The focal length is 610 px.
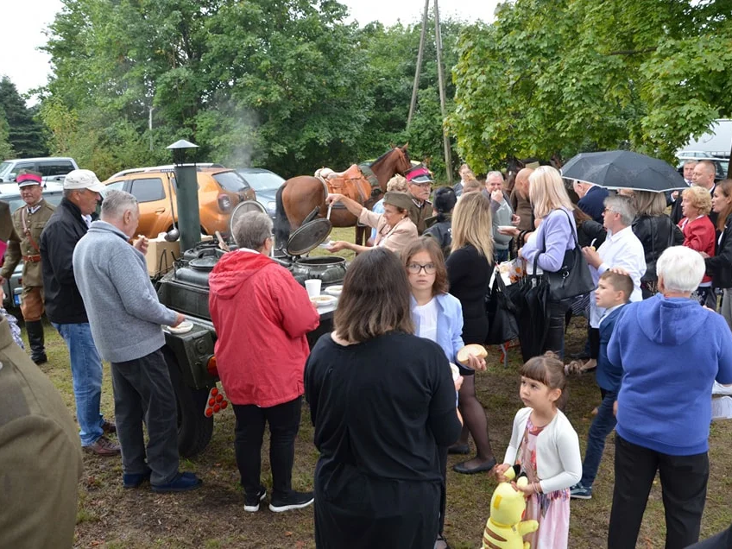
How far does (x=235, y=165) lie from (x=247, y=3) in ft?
18.6

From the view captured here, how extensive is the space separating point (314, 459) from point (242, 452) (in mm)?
912

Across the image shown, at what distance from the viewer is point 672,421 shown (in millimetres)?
2662

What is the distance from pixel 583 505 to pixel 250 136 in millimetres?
20692

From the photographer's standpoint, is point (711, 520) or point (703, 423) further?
point (711, 520)

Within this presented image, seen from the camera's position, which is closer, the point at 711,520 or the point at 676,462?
the point at 676,462

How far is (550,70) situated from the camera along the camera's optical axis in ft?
35.8

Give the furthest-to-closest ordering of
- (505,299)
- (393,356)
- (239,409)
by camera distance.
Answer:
(505,299)
(239,409)
(393,356)

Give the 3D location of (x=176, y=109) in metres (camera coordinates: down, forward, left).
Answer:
(-6.25, 23.33, 7.16)

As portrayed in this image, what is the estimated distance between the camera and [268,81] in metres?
22.6

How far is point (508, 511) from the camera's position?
2586 mm

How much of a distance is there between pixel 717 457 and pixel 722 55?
7074 mm

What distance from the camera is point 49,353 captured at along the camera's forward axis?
6847mm

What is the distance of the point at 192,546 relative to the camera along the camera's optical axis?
3.49 metres

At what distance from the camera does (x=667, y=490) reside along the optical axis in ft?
9.08

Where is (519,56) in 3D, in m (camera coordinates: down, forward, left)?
(-4.05, 11.26, -2.85)

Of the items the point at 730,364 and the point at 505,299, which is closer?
the point at 730,364

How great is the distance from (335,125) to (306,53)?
122 inches

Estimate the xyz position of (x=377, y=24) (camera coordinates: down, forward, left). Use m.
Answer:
(-13.59, 33.18, -0.64)

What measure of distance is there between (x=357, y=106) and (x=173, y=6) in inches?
306

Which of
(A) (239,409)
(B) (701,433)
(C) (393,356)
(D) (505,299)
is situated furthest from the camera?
(D) (505,299)

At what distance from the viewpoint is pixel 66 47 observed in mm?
35651

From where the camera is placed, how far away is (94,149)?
23586 millimetres
